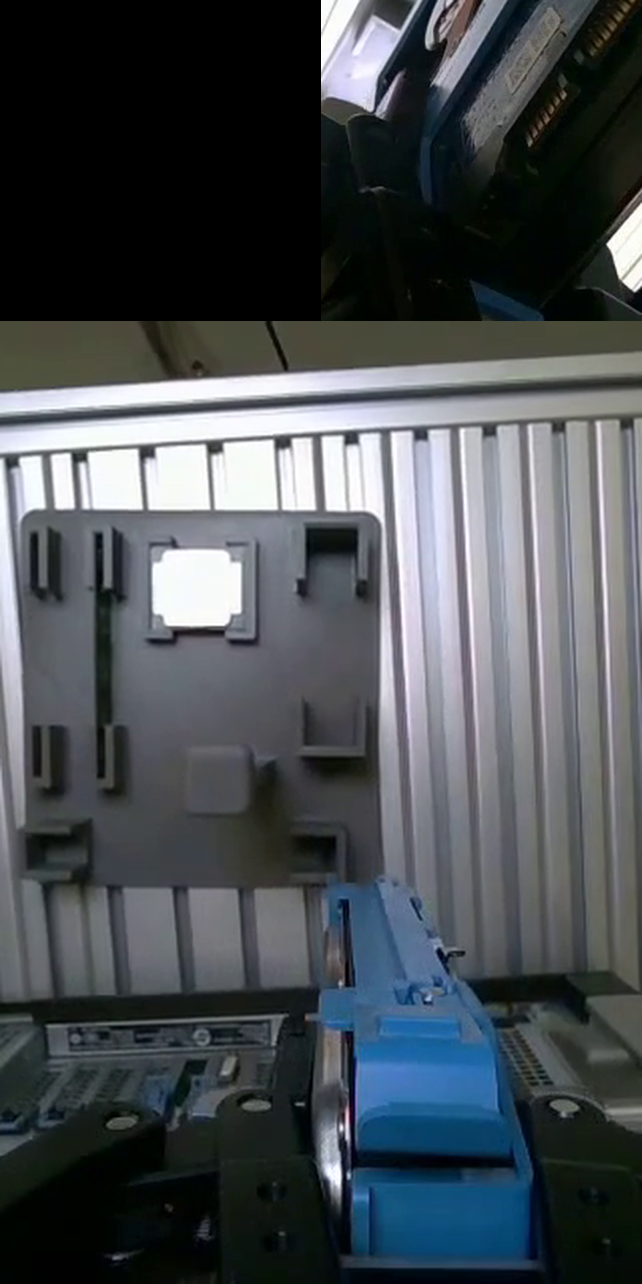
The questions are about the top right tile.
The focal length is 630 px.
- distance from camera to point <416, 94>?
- 15.1 cm
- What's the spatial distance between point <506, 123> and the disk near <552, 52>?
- 1.4 cm
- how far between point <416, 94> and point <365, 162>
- 4.3 cm
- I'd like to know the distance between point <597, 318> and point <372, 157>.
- 4.8 cm
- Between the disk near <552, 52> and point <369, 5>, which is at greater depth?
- point <369, 5>
